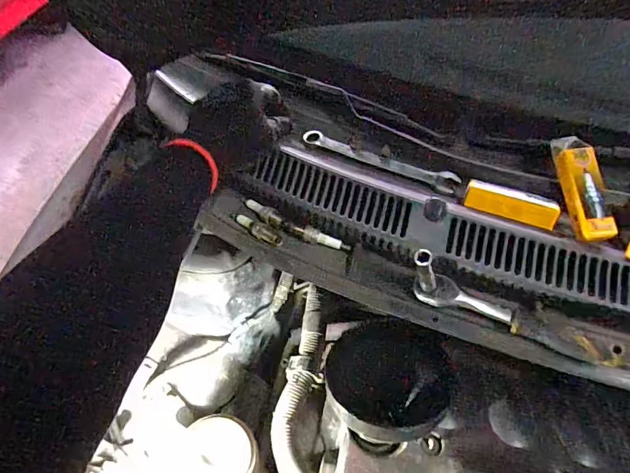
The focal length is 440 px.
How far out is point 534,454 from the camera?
19.58 inches

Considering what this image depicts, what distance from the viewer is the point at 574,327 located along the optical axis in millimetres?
388

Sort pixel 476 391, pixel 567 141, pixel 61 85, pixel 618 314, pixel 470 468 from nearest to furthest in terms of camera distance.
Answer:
pixel 618 314 < pixel 567 141 < pixel 470 468 < pixel 476 391 < pixel 61 85

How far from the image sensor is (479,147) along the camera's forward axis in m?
0.49

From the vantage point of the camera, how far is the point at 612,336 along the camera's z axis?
1.250ft

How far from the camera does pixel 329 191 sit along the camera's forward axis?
0.46m

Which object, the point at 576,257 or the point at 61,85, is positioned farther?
the point at 61,85

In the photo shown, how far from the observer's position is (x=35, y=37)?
6.797ft

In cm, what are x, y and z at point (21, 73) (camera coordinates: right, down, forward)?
(-136.0, -75.6, 204.6)

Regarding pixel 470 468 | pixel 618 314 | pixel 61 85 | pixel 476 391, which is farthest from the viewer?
pixel 61 85

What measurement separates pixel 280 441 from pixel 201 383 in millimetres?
159

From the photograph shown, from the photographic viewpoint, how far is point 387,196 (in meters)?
0.44

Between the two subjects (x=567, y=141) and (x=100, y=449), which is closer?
(x=567, y=141)

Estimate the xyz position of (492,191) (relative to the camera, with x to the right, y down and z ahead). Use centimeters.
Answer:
(17.8, -4.5, 44.5)

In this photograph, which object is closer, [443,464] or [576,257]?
[576,257]

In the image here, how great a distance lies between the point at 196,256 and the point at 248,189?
0.13 m

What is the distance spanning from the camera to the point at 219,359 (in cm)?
63.1

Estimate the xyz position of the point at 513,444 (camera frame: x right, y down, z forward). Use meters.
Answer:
(0.226, 0.238, 0.505)

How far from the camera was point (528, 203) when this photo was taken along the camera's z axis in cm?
43.4

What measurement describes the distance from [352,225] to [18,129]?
204.0 centimetres

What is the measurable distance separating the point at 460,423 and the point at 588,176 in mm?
303

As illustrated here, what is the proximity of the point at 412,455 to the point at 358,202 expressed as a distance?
0.29m

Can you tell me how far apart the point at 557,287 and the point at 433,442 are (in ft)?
0.76
